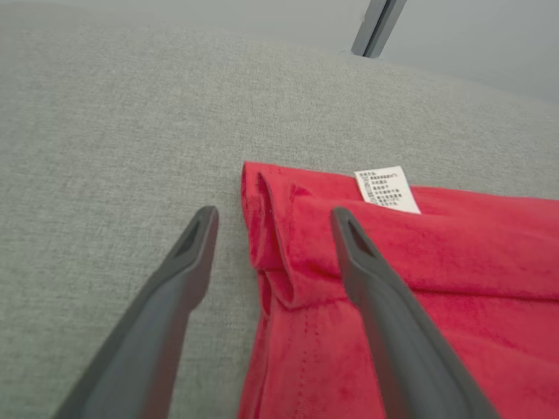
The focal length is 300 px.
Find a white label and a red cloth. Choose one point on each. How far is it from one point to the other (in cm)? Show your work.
White label: at (385, 190), depth ≈ 15.6 cm
Red cloth: at (541, 276), depth ≈ 14.6 cm
Offset in the image plane ≈ 8.7 cm
Depth offset = 15.6 - 14.6 = 1.0 cm
Straight-line distance = √(offset in the image plane² + depth offset²) = √(8.7² + 1.0²) = 8.8 cm
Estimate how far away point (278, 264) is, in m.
0.124
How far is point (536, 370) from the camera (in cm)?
12.3
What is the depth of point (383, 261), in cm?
8.0
